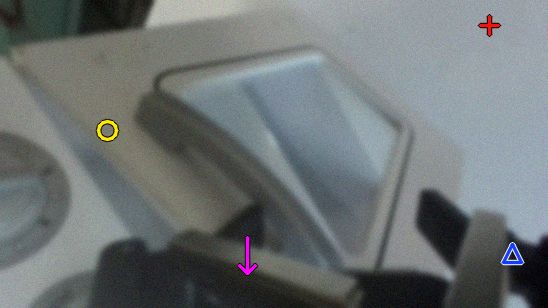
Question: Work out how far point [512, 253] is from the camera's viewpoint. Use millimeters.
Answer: about 93 millimeters

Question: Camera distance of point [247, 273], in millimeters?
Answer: about 91 millimeters

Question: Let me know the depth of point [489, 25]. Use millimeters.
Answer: about 329 millimeters

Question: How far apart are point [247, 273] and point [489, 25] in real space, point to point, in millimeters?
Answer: about 374 millimeters

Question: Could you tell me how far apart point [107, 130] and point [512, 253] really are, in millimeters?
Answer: about 165 millimeters

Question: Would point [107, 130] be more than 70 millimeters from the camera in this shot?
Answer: yes

